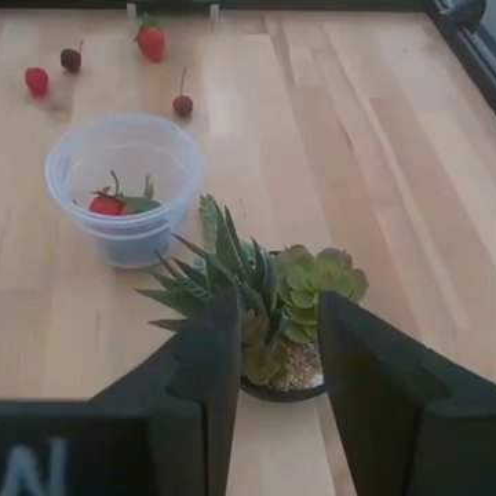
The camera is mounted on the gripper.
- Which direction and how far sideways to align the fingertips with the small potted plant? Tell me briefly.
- 1.6 cm to the right, roughly.
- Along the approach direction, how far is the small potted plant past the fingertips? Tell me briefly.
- 15.4 cm ahead.
